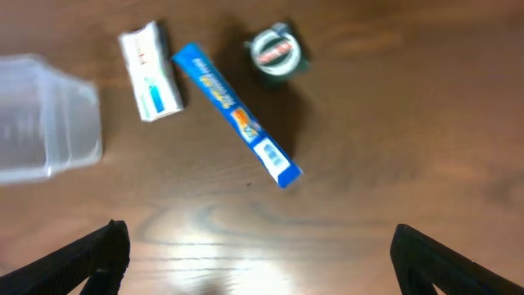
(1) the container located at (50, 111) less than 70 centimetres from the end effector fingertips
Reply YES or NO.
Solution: YES
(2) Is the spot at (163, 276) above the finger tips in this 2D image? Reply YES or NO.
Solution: NO
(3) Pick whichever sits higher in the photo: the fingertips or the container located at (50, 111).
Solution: the container located at (50, 111)
